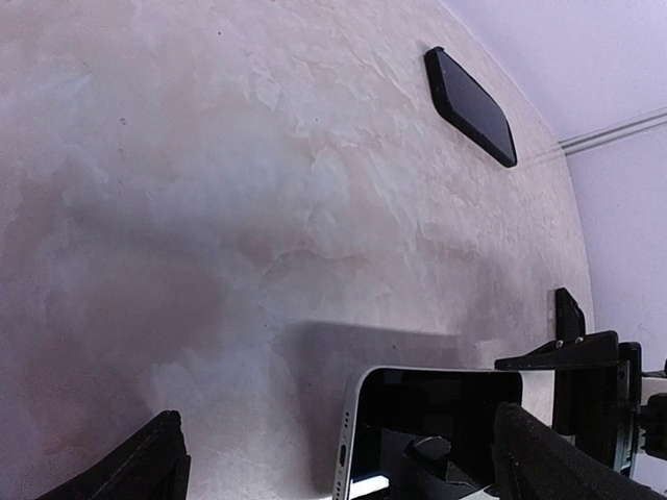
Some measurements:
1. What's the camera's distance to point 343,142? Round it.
Estimated at 19 centimetres.
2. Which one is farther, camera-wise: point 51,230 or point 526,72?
Point 526,72 lies farther out.
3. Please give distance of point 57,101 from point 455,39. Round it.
That's roughly 41 centimetres.
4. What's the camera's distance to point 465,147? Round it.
About 29 centimetres from the camera.
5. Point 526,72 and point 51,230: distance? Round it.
About 68 centimetres apart.
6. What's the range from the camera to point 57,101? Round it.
Maybe 9 centimetres.
